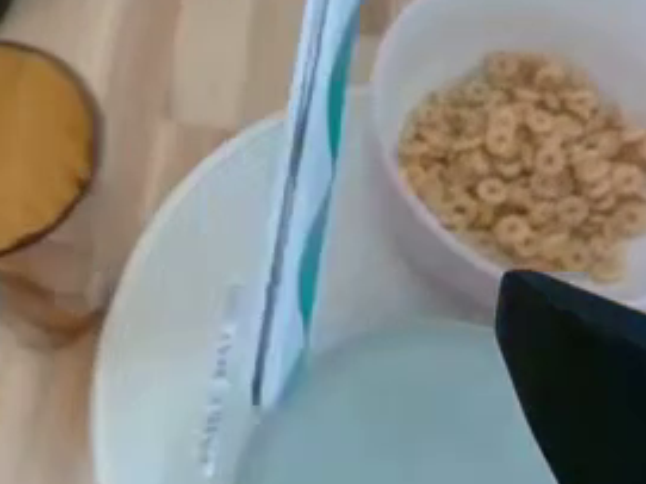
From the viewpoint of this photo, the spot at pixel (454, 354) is 39.3 centimetres away.
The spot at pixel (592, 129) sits 43.1 centimetres from the camera.
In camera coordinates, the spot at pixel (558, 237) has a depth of 41.0 centimetres.
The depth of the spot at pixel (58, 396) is 37.6 centimetres.
